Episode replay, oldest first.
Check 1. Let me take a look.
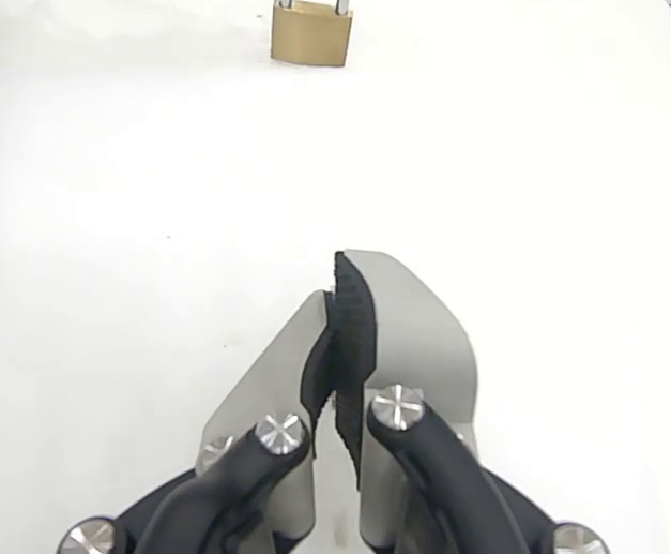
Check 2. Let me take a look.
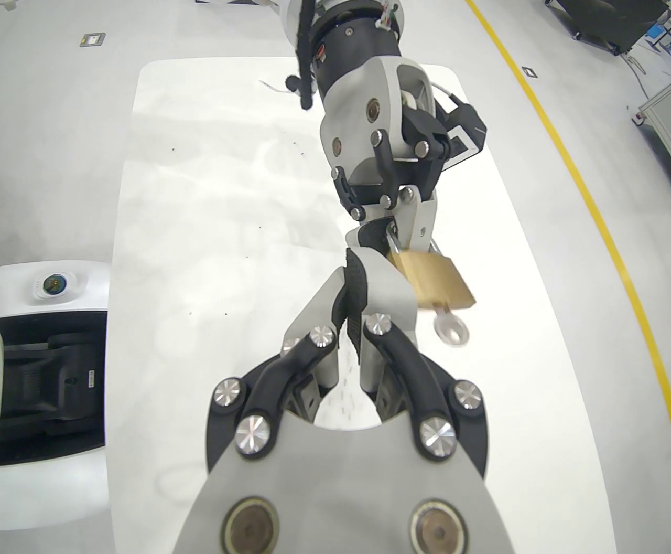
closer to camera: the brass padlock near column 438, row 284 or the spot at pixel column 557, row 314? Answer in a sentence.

The brass padlock near column 438, row 284 is closest.

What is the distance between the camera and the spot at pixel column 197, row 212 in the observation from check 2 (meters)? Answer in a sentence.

The camera is 0.338 meters from the spot at pixel column 197, row 212 in the observation from check 2.

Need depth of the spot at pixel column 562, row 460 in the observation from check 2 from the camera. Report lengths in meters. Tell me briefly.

Close to 0.295 meters.

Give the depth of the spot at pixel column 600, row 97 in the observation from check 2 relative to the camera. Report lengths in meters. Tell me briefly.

2.057 meters or so.

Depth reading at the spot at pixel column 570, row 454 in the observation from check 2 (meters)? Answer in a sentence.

It's roughly 0.298 meters from the lens.

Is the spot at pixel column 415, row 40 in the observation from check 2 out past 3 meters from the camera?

No

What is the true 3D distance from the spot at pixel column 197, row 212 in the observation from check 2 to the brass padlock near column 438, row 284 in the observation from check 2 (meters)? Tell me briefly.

roughly 0.332 meters

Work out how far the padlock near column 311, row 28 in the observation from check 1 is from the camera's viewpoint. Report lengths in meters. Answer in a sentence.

I'd estimate 0.295 meters.

